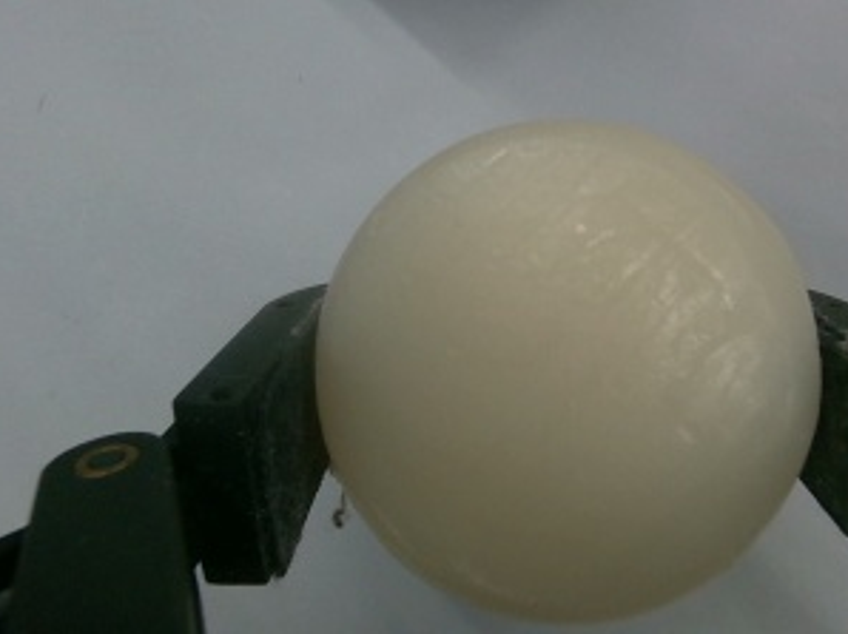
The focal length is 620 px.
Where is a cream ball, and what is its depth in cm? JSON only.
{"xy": [567, 379], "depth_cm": 7.2}
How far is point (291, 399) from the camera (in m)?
0.08
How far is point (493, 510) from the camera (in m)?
0.07
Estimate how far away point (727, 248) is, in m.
0.08
